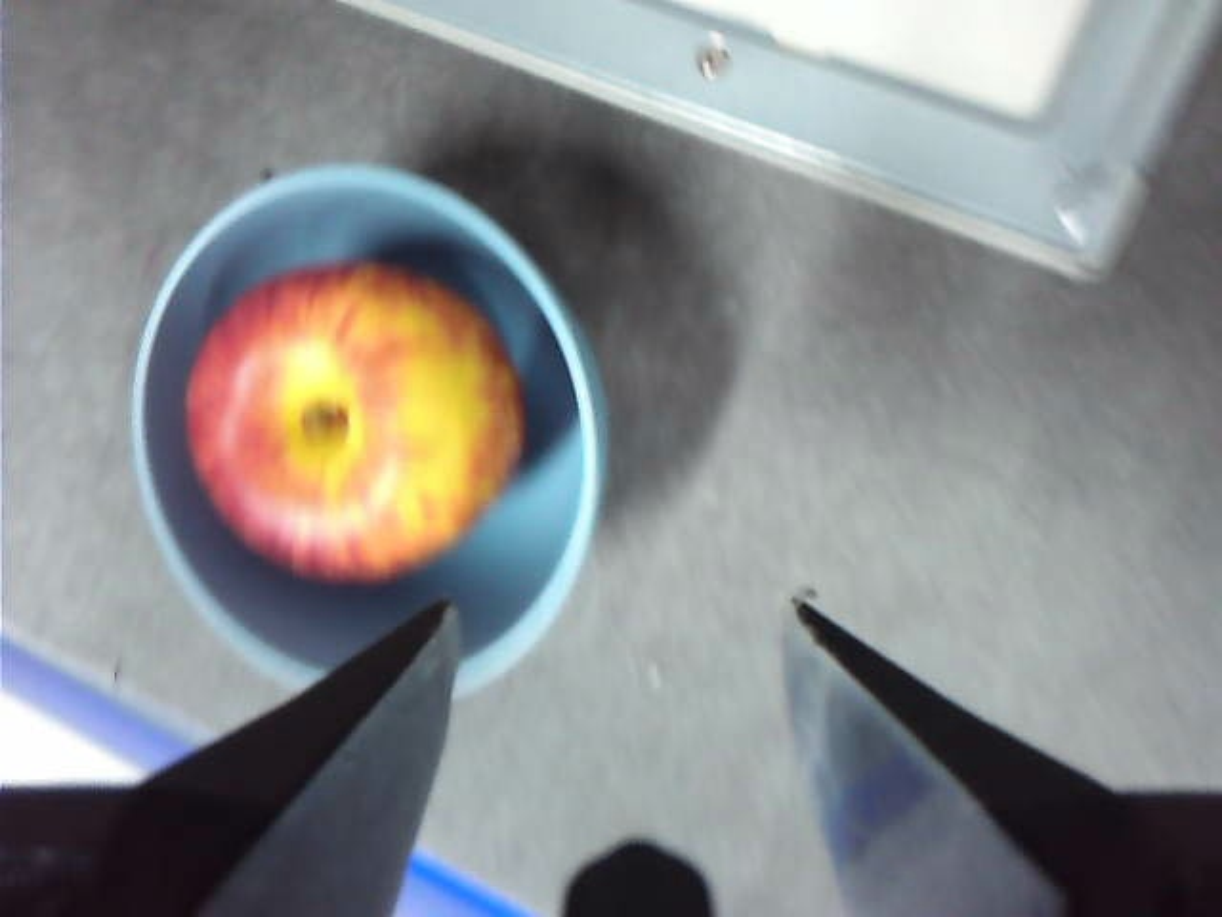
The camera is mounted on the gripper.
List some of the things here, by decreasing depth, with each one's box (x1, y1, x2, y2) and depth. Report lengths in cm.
1. blue white object: [0, 638, 531, 917]; 30.9 cm
2. blue bowl: [132, 166, 605, 693]; 22.3 cm
3. gray metal frame: [342, 0, 1222, 277]; 20.1 cm
4. red yellow apple: [185, 264, 525, 583]; 18.9 cm

